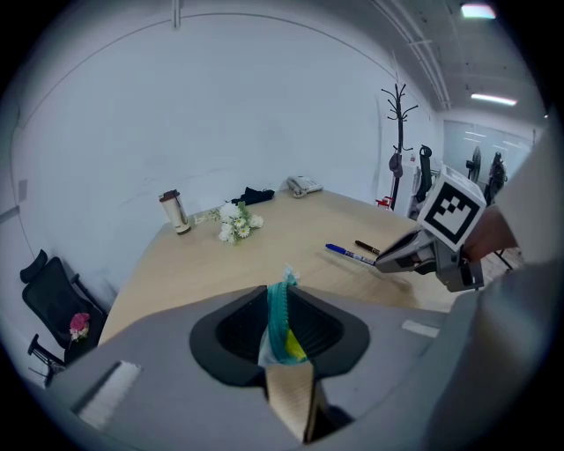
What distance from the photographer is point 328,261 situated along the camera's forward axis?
292 millimetres

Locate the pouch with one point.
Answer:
(284, 328)

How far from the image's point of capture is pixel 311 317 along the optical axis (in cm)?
7.3

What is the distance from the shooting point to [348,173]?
1.11m

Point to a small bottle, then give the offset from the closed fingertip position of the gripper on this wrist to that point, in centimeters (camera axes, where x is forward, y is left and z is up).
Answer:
(173, 211), offset (32.8, 43.0, 10.0)

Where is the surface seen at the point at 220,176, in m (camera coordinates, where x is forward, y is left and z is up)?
(0.706, 0.345, 0.273)

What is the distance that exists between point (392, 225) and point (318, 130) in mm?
843

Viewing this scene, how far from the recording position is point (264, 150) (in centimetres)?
75.1

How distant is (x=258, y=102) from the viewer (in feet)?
2.02

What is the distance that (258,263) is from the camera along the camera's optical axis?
0.31 metres

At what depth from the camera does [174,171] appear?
58.1cm

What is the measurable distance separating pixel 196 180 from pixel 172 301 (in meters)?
0.65

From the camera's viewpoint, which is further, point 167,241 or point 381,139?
point 381,139

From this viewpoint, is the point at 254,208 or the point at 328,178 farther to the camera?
the point at 328,178

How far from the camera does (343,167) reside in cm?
105.9

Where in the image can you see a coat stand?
(398,132)

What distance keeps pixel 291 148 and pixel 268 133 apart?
18.1 cm

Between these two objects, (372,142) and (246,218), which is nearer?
(246,218)

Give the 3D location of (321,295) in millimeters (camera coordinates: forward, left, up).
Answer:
(89, -30, -53)

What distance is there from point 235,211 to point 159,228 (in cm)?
63.4
